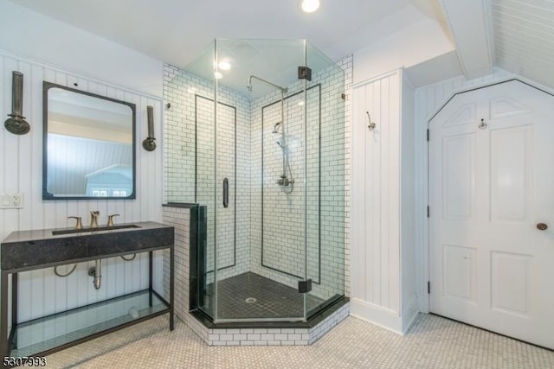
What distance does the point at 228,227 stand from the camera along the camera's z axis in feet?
9.95

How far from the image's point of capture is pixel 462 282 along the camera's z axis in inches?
88.0

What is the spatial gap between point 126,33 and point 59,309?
2.51 meters

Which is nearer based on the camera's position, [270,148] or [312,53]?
[312,53]

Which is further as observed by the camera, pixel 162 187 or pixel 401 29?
pixel 162 187

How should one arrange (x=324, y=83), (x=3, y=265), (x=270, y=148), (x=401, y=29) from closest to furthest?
(x=3, y=265) → (x=401, y=29) → (x=324, y=83) → (x=270, y=148)

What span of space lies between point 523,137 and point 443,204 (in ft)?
2.55

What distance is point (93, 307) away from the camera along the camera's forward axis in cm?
222

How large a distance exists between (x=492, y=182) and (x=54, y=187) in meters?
3.70

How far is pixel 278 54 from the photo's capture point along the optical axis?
2371 mm

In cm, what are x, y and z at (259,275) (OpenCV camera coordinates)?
(-23, 116, 311)

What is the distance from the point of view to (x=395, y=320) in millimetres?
2121

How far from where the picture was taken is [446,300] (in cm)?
232

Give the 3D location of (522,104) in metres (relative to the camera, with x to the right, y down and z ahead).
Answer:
(1.96, -0.64, 1.95)

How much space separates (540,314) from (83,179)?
12.8ft

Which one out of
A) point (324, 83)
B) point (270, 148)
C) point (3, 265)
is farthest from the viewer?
point (270, 148)

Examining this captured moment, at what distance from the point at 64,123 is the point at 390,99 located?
9.37 feet

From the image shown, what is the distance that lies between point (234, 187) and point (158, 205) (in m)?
0.87

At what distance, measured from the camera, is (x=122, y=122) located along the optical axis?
7.93ft

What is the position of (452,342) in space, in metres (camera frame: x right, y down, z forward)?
(1.40, 1.26, 1.95)

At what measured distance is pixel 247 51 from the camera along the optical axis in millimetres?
2355

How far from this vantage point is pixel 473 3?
1308 millimetres
